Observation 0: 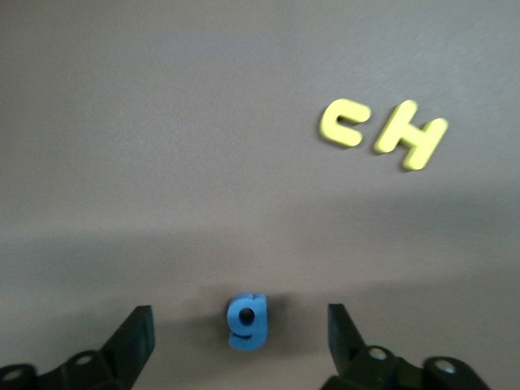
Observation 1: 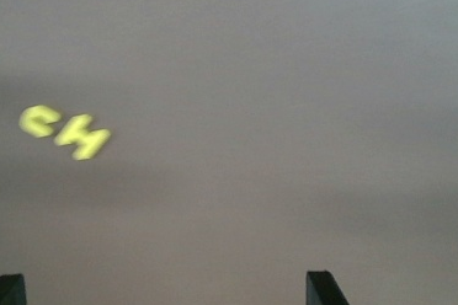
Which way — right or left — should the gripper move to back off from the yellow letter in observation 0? Left
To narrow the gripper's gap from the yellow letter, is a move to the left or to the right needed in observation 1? Left
